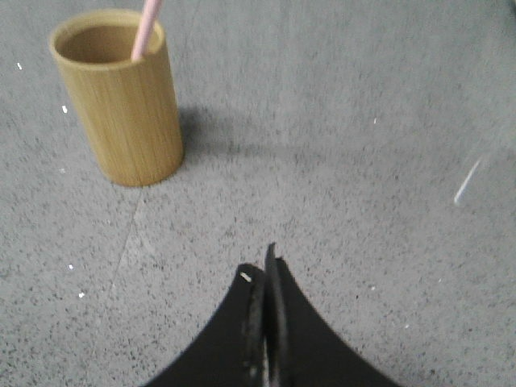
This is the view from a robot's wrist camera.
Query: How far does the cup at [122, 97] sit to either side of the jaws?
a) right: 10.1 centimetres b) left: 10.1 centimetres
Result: b
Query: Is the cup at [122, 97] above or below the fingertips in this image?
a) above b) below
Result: a
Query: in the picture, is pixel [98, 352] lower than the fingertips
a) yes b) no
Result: a
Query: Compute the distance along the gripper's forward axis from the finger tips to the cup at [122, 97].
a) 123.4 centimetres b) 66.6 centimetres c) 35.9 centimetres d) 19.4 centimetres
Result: d
